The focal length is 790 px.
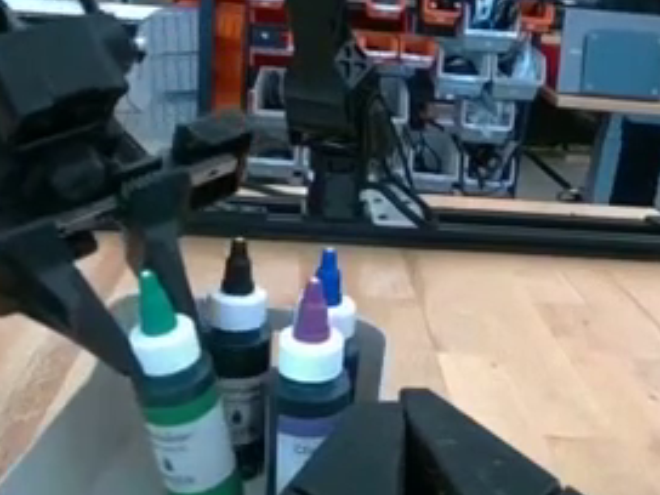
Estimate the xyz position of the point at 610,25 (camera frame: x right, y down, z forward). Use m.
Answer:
(0.749, -0.591, 2.151)

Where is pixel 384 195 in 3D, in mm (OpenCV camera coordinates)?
(51, -47, 741)

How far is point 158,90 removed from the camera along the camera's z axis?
2.733 metres

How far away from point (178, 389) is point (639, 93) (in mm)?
2146

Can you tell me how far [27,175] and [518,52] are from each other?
2015 millimetres

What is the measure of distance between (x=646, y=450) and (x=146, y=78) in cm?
253.7

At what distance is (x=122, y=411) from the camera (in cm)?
39.1

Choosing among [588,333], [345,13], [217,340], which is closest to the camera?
[217,340]

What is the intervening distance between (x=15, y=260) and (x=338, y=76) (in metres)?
0.400

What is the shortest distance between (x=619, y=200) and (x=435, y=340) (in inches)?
91.34

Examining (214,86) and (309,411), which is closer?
(309,411)

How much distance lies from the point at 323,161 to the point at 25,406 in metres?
0.368

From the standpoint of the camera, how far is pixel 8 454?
395mm

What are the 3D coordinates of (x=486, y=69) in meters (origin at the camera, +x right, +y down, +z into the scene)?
(0.426, -0.483, 2.188)

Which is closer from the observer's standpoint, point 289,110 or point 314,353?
point 314,353

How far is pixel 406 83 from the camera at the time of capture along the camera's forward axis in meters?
2.301

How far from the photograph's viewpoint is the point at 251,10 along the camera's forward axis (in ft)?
7.706

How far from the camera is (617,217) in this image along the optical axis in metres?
0.804

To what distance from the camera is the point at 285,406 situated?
317mm

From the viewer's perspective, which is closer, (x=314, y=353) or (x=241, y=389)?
(x=314, y=353)

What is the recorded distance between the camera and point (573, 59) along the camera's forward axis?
85.61 inches

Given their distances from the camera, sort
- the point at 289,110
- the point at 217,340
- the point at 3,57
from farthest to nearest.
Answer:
the point at 289,110
the point at 217,340
the point at 3,57

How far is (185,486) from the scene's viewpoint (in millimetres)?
323
